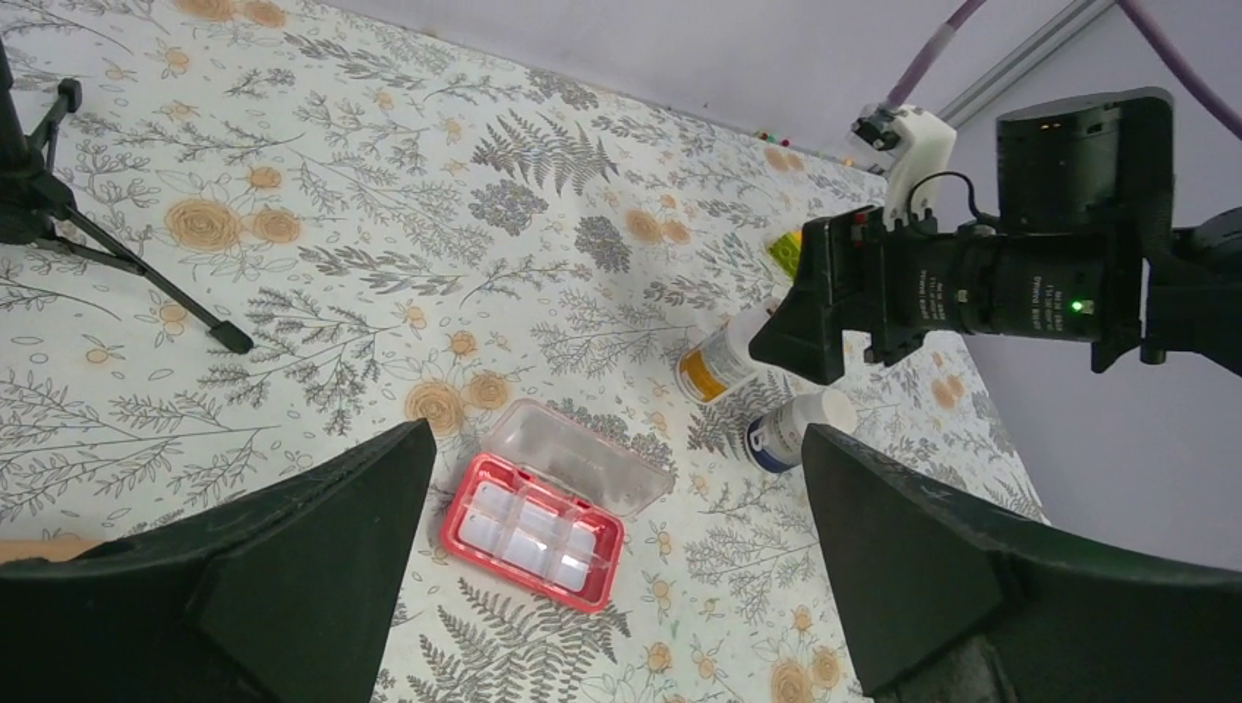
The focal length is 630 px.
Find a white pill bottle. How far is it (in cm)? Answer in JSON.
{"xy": [816, 409], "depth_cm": 48.7}
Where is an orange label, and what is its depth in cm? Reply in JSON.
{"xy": [692, 366], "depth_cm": 52.0}
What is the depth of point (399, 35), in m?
0.56
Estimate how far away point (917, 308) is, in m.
0.37
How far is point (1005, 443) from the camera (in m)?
0.78
